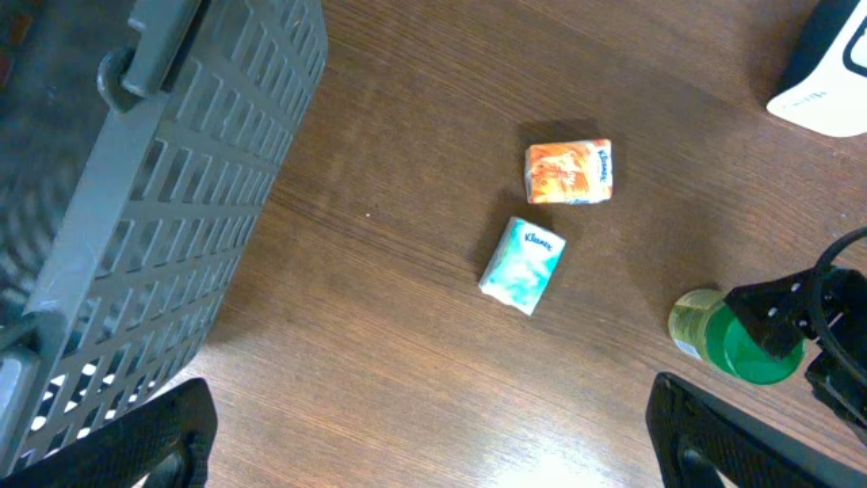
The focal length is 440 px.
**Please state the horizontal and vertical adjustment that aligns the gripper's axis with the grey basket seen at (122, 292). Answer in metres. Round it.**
Left 0.15 meters and down 0.04 meters.

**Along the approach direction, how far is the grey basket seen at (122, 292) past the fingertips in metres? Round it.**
0.11 meters.

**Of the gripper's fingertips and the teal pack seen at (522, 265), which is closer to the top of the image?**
The teal pack seen at (522, 265).

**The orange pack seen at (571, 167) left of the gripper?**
No.

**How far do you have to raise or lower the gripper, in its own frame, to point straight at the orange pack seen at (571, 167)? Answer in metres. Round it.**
Down 0.04 meters.

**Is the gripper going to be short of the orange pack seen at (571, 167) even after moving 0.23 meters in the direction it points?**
Yes.

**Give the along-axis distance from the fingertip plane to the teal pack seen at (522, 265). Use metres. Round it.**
0.27 meters.

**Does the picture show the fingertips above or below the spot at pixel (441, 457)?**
Above.

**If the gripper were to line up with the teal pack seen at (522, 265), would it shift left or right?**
Right.

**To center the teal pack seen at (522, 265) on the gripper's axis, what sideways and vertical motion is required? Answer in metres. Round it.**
Right 0.08 meters and down 0.12 meters.

